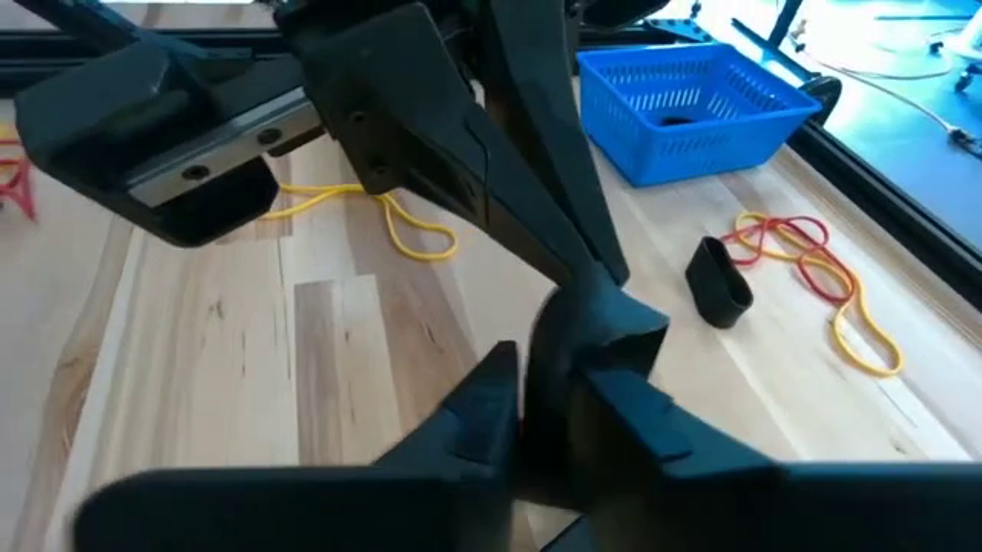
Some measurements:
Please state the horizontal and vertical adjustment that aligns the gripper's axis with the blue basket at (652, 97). It's 120 millimeters right and 49 millimeters up in the gripper's frame.
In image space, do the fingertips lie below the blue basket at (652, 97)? Yes.
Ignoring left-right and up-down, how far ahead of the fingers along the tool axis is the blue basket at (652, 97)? 361 millimeters or so.
